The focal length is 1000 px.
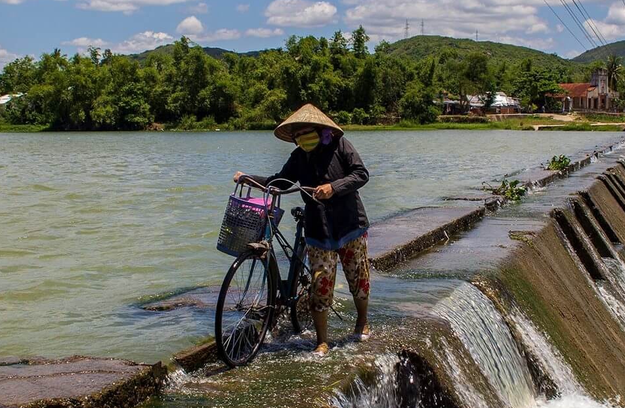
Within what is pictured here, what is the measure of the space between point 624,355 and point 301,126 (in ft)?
21.3

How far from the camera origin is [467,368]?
7.68m

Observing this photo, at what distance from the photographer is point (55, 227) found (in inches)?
855

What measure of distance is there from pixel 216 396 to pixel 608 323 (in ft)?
24.7

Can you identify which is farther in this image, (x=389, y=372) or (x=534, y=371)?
(x=534, y=371)

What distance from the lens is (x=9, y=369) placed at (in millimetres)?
7229

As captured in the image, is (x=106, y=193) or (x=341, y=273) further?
(x=106, y=193)

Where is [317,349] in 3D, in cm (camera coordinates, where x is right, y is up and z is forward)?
(4, -107, 739)

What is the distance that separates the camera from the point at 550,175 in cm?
2731

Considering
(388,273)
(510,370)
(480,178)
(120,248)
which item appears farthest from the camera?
(480,178)

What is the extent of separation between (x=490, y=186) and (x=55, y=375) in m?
18.1

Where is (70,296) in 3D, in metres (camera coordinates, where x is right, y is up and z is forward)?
(-3.12, -1.20, 13.10)

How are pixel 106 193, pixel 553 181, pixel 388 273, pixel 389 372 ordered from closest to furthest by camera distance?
pixel 389 372, pixel 388 273, pixel 553 181, pixel 106 193

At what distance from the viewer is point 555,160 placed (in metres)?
32.7

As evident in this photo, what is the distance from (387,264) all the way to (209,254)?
6.62 meters

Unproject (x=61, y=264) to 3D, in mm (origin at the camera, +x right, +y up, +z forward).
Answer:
(-4023, -968, 16266)

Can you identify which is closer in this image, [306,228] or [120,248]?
[306,228]

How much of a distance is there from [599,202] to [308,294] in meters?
14.6

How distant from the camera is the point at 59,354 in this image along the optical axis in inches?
361

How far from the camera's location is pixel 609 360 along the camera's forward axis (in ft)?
36.0

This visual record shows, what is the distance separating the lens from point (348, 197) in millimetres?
7141

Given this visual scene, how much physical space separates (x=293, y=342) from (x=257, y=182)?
151 centimetres

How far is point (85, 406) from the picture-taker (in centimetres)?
586
